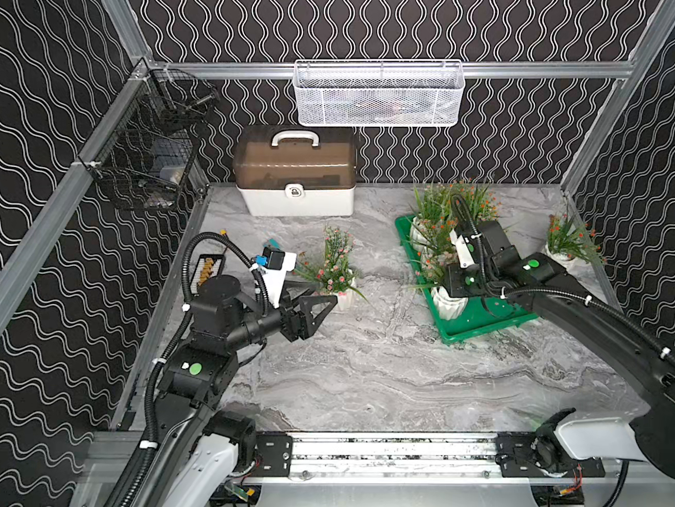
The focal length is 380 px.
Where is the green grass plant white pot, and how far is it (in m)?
(434, 210), 1.012 m
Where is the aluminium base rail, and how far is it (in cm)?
(376, 451), 77.1 cm
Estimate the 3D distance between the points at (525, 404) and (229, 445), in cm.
59.8
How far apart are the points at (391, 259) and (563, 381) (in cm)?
49.0
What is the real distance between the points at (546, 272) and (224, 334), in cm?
47.3
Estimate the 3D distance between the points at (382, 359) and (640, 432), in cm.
52.0
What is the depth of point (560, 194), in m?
1.213
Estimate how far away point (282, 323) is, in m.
0.621
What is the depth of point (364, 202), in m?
1.186
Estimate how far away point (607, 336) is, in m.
0.481
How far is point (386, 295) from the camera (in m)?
0.987
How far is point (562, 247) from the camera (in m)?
0.988
